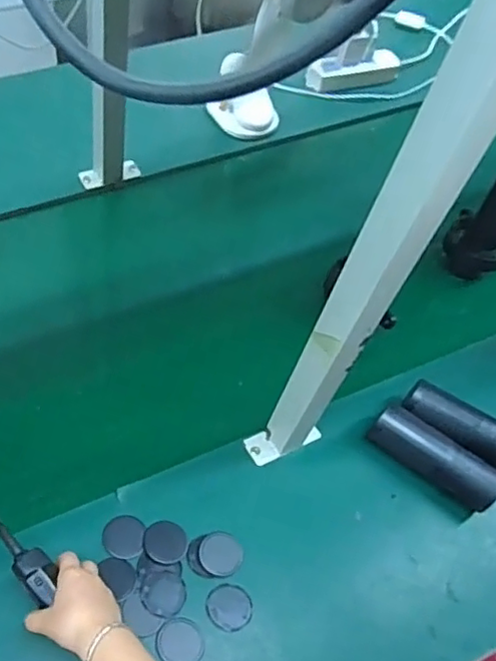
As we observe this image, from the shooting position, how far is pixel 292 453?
0.768 meters

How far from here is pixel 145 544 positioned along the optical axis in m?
0.655

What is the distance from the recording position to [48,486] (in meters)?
0.683

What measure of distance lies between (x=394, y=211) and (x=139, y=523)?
423 mm

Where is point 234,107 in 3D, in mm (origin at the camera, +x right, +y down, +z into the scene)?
(-36, -380, 1153)

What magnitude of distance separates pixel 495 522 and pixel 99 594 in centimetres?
49.9

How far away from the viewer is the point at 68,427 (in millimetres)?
742

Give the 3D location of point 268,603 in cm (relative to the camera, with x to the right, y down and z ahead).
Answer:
(2.2, 30.7, 64.9)

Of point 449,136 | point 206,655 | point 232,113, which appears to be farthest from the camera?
point 232,113

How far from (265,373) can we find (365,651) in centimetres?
36.2

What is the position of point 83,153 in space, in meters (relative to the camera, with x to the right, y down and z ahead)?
(-0.265, -0.271, 0.977)

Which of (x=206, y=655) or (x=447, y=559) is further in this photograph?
(x=447, y=559)

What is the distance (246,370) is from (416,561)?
0.315 meters

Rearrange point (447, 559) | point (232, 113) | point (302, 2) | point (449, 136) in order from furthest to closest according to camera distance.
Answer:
point (232, 113), point (302, 2), point (447, 559), point (449, 136)

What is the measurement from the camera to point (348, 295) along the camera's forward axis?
556 millimetres

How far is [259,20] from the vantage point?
1.045 metres

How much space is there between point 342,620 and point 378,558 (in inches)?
3.63

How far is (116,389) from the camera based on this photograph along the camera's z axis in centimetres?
78.8

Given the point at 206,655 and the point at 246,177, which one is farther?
the point at 246,177

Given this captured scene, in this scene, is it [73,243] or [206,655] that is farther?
[73,243]

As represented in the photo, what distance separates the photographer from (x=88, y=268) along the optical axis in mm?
1077

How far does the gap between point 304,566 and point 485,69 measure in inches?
20.14

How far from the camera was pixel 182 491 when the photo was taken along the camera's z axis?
27.82 inches
